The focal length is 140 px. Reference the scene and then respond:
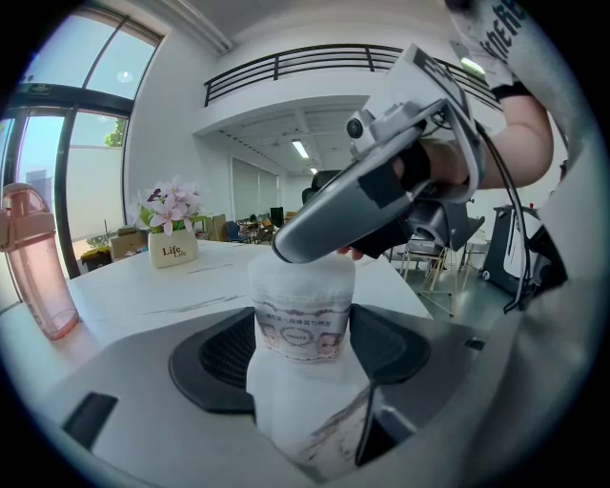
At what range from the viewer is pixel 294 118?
2.118 m

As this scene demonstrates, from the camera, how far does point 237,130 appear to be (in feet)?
7.734

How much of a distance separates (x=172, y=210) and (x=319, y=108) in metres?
2.669

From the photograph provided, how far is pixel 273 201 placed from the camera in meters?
4.857

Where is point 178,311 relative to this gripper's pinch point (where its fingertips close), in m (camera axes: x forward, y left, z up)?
(0.032, 0.171, -0.040)

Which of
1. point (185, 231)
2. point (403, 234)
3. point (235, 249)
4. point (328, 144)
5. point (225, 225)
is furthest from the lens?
point (328, 144)

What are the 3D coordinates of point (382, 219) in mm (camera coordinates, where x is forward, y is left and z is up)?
(80, -47, 12)

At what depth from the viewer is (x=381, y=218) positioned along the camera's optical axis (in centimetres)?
7.9

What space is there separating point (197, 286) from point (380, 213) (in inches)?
10.64

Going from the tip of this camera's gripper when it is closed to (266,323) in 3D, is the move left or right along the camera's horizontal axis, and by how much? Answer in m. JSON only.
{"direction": "left", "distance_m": 0.029}

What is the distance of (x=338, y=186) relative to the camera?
77 millimetres

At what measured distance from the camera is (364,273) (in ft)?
0.783

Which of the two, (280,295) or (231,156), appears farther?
(231,156)

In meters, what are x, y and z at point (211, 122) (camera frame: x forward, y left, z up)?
(1.689, 1.490, 1.903)

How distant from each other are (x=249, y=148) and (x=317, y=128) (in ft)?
6.252

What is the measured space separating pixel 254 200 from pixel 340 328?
425.4 centimetres

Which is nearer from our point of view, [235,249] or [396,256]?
[235,249]

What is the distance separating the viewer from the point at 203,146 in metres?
2.057

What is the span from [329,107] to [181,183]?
260.6 cm

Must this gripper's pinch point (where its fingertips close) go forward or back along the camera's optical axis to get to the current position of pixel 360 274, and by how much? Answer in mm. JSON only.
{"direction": "forward", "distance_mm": 126}

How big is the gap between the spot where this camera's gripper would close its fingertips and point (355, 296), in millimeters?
93

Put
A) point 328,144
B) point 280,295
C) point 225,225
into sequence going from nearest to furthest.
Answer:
1. point 280,295
2. point 225,225
3. point 328,144

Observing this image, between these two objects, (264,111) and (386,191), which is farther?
(264,111)

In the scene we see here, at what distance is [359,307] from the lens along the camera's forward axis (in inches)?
2.62

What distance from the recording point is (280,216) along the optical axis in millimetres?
4608

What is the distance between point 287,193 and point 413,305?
487.0 cm

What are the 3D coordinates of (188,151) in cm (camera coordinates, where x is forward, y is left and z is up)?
(179.4, 193.3, 149.9)
